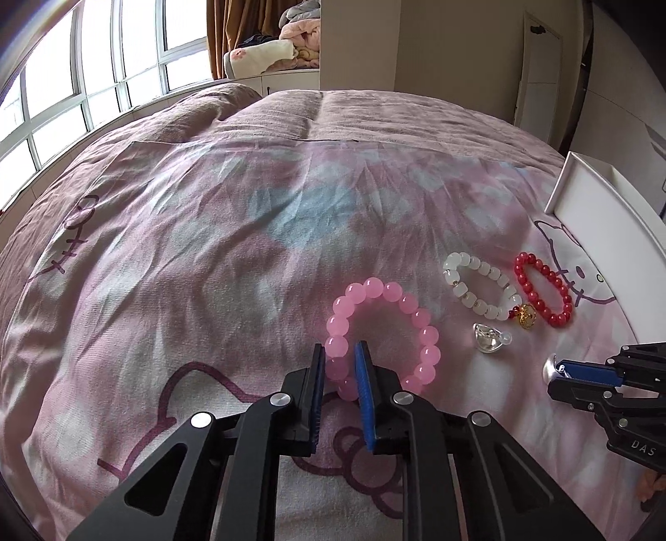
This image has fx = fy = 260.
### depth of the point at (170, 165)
Maybe 22.6 cm.

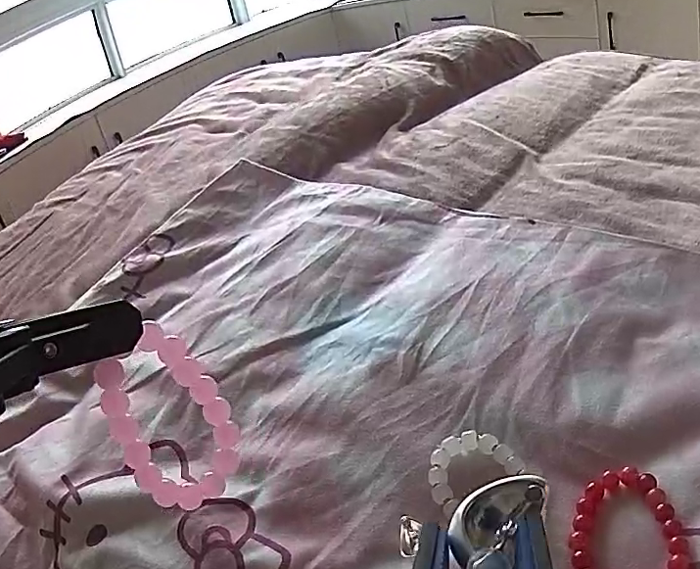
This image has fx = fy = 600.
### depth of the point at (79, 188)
Maybe 106.2 cm.

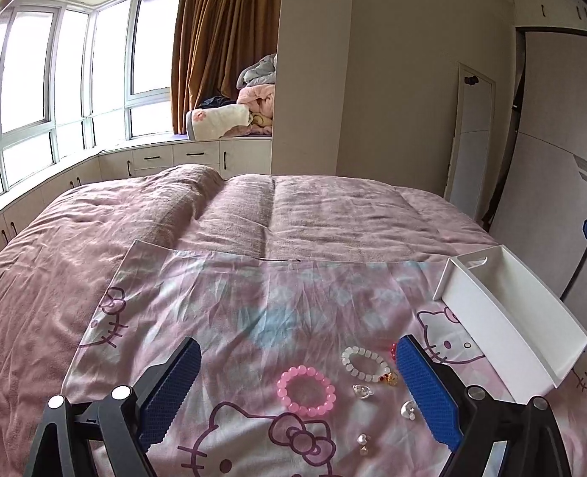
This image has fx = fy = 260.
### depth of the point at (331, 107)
Maybe 131.4 cm.

